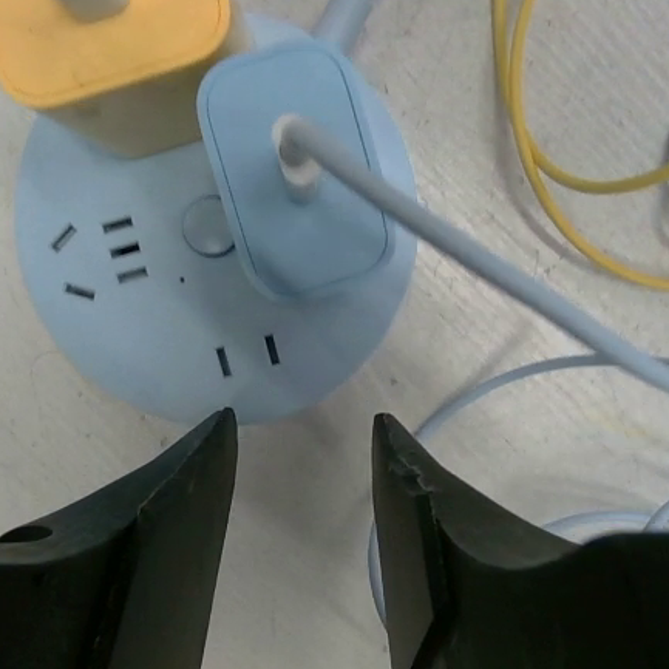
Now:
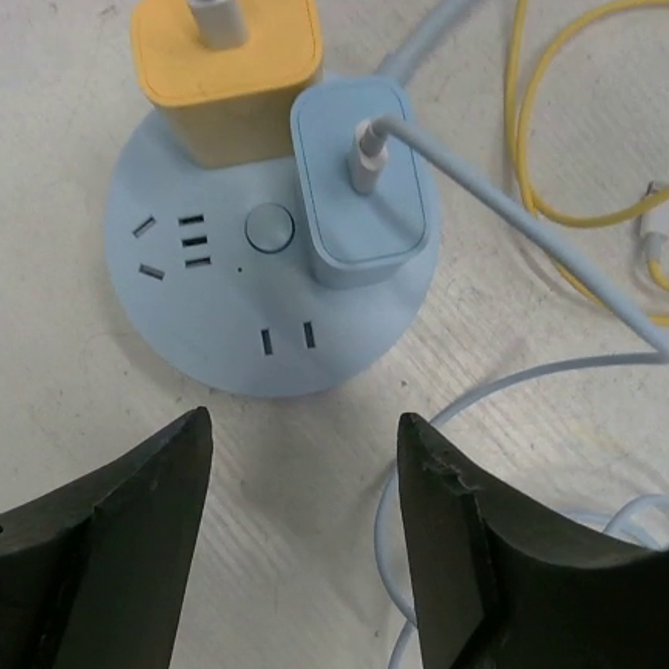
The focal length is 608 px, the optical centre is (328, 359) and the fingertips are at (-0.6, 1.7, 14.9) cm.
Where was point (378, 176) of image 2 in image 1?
[315, 185]
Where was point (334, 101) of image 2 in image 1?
[249, 84]
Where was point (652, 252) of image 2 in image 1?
out of view
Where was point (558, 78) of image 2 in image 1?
out of view
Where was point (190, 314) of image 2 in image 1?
[131, 337]
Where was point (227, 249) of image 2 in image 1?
[164, 256]
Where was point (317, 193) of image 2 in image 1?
[243, 210]
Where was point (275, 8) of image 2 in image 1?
out of view
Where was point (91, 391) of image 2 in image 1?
[45, 417]
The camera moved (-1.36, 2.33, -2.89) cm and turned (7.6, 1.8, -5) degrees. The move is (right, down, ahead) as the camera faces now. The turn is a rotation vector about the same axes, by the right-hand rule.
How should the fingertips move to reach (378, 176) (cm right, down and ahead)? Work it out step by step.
Same point in image 1: (315, 185)
Lens distortion: small
Corrected for the turn = (315, 185) rotated by (-7.6, -1.8, 5) degrees = (308, 268)
Disparity in y = 268 − 176 = 92 px
Pixels from centre = 268 − 359 = -91 px
Depth = (focal length × move down − pixels from centre × move ahead) ÷ disparity = (608 × 2.33 − (-91) × (-2.89)) ÷ 92 = (1416.64 − 262.99) ÷ 92 = 1153.65 ÷ 92 = 12.5 cm
Right of the camera = (x − centre x) × depth ÷ focal length = (378 − 328) × 12.5 ÷ 608 = 1.0 cm
Down from the camera = (y − centre y) × depth ÷ focal length = (176 − 359) × 12.5 ÷ 608 = -3.8 cm
Offset = (right, down, depth) − fingertips = (1.0, -3.8, 12.5) − (-0.6, 1.7, 14.9) = (1.6, -5.5, -2.4) cm
If I closed now, would that point be between the fingertips? no
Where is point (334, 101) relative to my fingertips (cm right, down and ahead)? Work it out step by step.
Same point in image 1: (249, 84)
Lens distortion: small
Corrected for the turn = (249, 84) rotated by (-7.6, -1.8, 5) degrees = (254, 169)
Disparity in x = 254 − 334 = -80 px
Pixels from centre = 254 − 328 = -74 px
Depth = (focal length × move right − pixels from centre × move ahead) ÷ disparity = (608 × (-1.36) − (-74) × (-2.89)) ÷ (-80) = (-826.88 − 213.86) ÷ (-80) = -1040.74 ÷ (-80) = 13.0 cm
Right of the camera = (x − centre x) × depth ÷ focal length = (334 − 328) × 13.0 ÷ 608 = 0.1 cm
Down from the camera = (y − centre y) × depth ÷ focal length = (101 − 359) × 13.0 ÷ 608 = -5.5 cm
Offset = (right, down, depth) − fingertips = (0.1, -5.5, 13.0) − (-0.6, 1.7, 14.9) = (0.7, -7.2, -1.9) cm
If I closed now, would that point be between the fingertips? no
